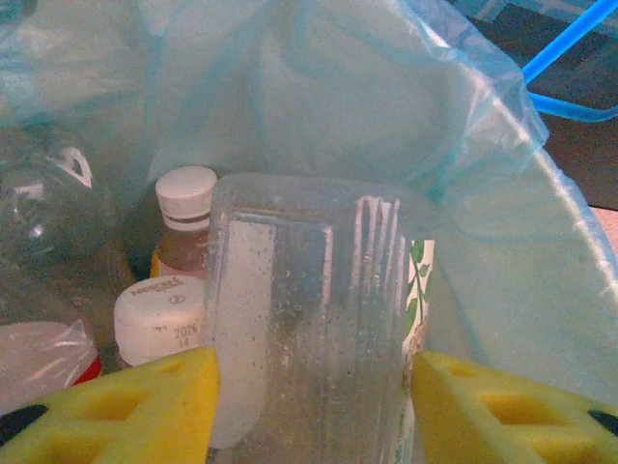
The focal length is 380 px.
Turn the image a quarter turn counterclockwise. Which of the white-capped brown bottle at (185, 217) or the pale blue-green liner at (337, 87) would then be further right? The white-capped brown bottle.
Which horizontal direction in the camera image points from the white-capped brown bottle at (185, 217) toward the pale blue-green liner at (337, 87): left or right? Right.
Holding the white-capped brown bottle at (185, 217) still, which way must the gripper be shifted, left or right as the camera sees it, to end up at the white-capped brown bottle at (185, 217)? Left.
Towing the white-capped brown bottle at (185, 217) and the pale blue-green liner at (337, 87) away from the lens together, is the white-capped brown bottle at (185, 217) the trailing one? No.
